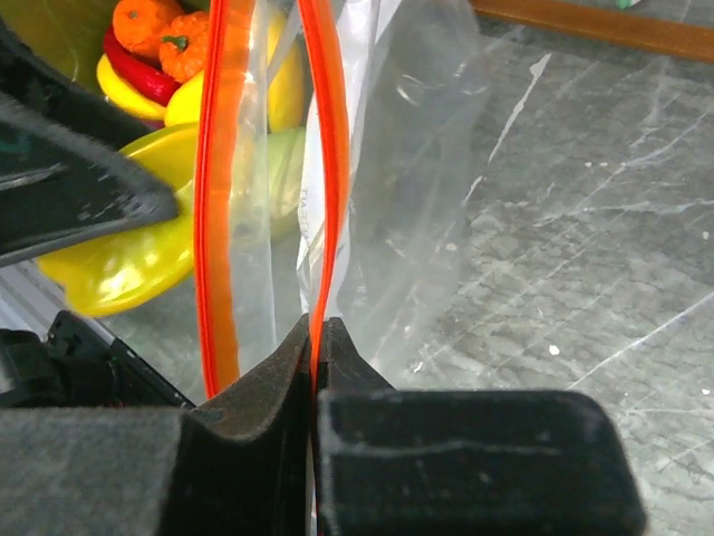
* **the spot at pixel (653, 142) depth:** 36.6 cm
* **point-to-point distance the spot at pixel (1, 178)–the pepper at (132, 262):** 4.8 cm
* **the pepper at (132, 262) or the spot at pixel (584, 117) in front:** the pepper at (132, 262)
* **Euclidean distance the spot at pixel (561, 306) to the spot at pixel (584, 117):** 14.9 cm
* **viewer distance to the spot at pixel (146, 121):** 46.8 cm
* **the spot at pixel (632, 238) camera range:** 36.3 cm
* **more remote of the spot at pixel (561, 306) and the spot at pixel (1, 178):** the spot at pixel (561, 306)
